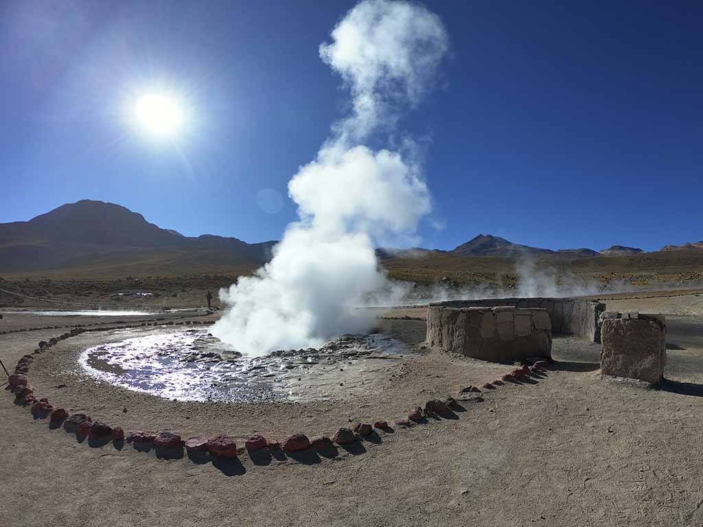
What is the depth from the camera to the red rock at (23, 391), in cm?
726.6
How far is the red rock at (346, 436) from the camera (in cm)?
502.3
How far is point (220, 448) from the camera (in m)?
4.719
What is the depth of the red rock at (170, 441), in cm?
500.4
